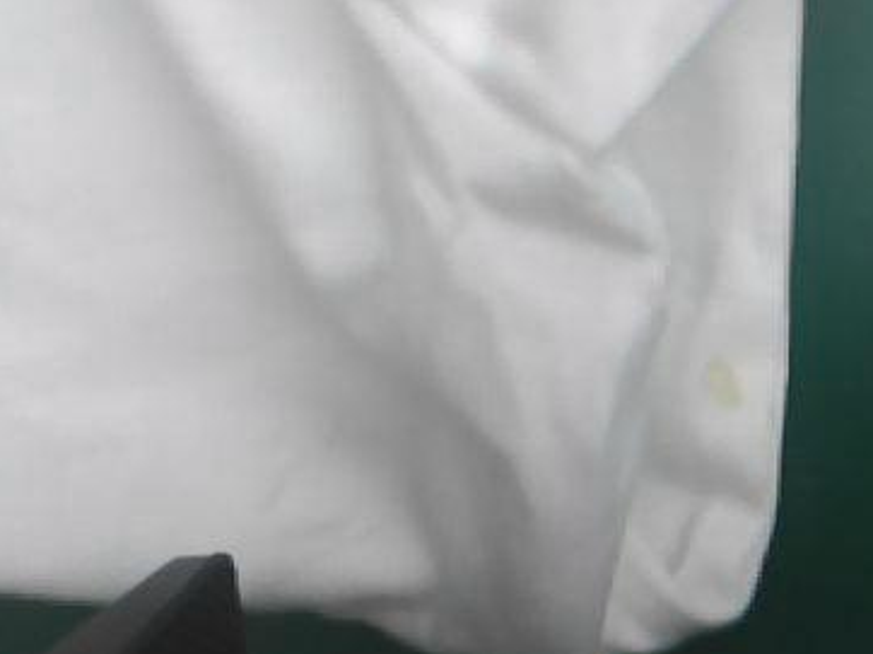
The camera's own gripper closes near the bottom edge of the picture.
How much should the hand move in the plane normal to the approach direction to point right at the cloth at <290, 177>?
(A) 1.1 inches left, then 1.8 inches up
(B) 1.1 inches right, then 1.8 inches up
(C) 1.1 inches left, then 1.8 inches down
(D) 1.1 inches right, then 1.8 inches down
A
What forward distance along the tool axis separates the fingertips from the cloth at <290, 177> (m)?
0.016 meters
